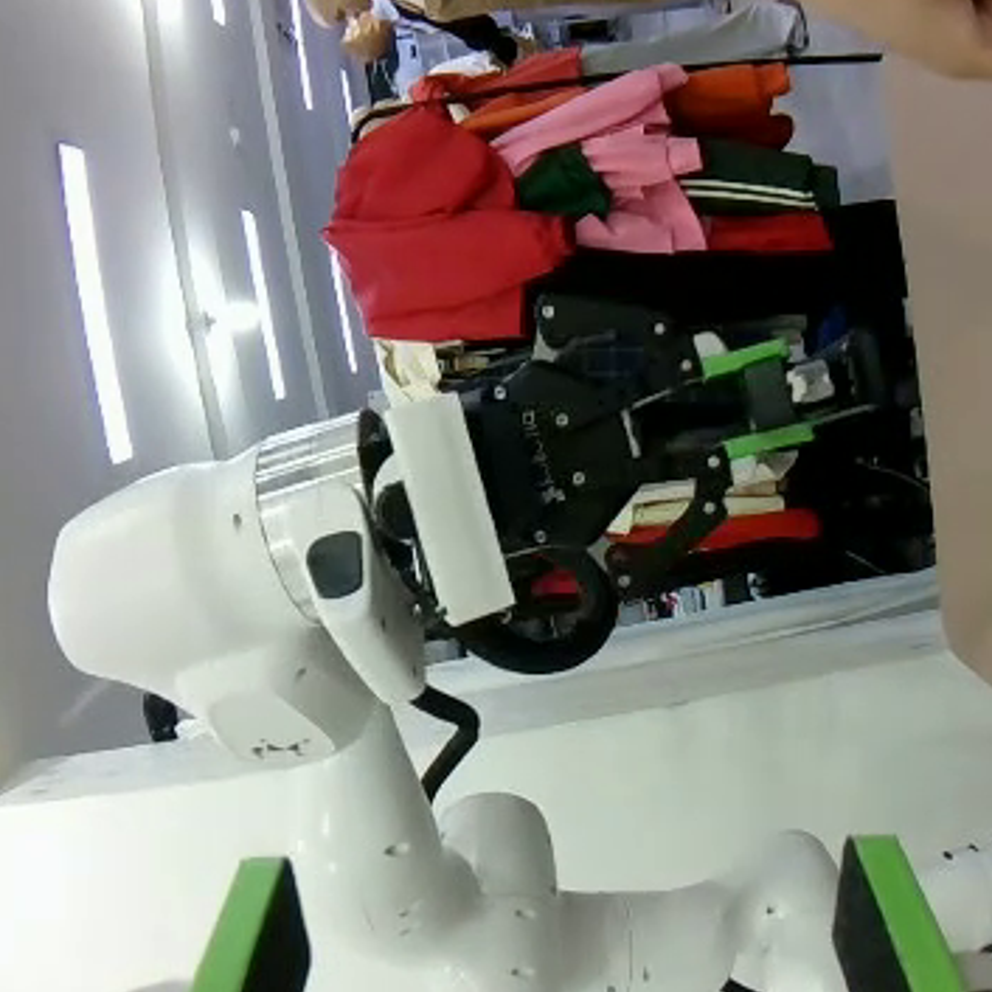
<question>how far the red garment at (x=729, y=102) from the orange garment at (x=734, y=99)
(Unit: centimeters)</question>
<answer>1.3</answer>
